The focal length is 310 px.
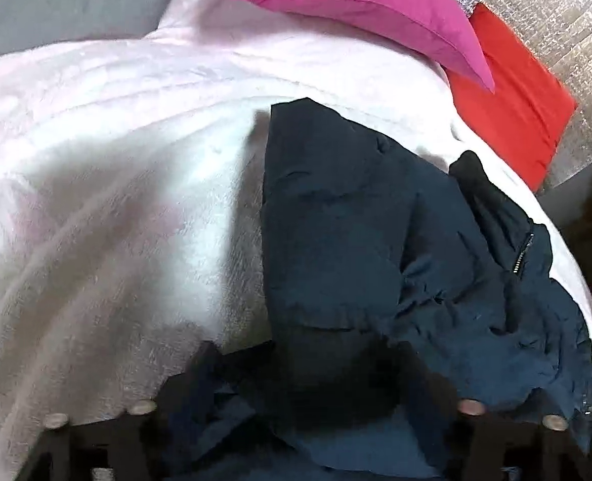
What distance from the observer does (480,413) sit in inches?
2.59

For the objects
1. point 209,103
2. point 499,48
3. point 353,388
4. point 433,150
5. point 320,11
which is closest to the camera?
point 353,388

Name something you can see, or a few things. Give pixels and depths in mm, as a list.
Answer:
- pale pink blanket (76, 202): 138 mm

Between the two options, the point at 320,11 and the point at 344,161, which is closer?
the point at 344,161

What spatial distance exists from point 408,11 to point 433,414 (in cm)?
36.0

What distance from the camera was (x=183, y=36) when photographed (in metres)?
0.285

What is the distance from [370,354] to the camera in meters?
0.128

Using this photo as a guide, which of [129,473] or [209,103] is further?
[209,103]

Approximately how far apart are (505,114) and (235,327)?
0.755 metres

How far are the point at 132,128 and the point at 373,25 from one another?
11.23 inches

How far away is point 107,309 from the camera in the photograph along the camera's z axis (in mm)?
121

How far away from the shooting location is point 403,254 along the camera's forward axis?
0.187 m

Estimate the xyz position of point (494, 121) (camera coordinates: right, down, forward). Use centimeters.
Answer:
(44.4, -28.0, 56.6)

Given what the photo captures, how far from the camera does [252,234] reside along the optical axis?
17.5cm

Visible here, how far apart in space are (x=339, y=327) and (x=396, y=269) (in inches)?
2.07

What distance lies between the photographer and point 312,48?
32.9cm

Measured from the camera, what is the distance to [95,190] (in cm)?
14.5

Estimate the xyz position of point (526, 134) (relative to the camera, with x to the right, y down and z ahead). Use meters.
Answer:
(0.567, -0.276, 0.587)
